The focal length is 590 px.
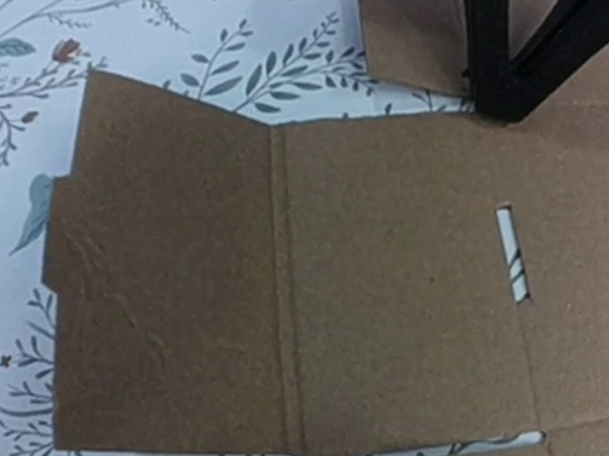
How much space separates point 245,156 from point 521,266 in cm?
8.5

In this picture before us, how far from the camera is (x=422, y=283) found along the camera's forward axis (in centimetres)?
15.7

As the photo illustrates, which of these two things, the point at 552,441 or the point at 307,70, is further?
the point at 307,70

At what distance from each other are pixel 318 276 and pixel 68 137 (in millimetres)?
98

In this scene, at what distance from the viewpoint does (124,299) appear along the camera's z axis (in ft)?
0.424

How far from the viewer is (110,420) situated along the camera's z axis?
116mm

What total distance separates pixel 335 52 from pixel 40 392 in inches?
5.56

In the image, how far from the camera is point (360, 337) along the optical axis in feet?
0.499

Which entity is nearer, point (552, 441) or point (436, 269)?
point (552, 441)

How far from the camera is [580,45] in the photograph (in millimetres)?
144

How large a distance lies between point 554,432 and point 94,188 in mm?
129

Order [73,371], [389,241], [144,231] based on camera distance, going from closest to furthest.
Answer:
1. [73,371]
2. [144,231]
3. [389,241]

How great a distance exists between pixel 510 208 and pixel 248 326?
0.267ft

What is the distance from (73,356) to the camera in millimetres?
117

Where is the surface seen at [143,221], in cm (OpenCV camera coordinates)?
(-3.9, -0.2, 14.1)

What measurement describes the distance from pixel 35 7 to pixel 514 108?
0.191 metres

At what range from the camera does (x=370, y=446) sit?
5.49 inches

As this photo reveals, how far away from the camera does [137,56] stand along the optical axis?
201 millimetres

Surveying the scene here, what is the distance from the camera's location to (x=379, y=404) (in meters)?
0.144

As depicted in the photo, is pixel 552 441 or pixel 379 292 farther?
pixel 379 292

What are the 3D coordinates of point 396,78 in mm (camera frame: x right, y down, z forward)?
(29, -48, 182)

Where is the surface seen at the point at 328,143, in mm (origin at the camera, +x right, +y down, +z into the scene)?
(7, -26, 178)

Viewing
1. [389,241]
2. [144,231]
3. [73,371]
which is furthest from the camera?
[389,241]
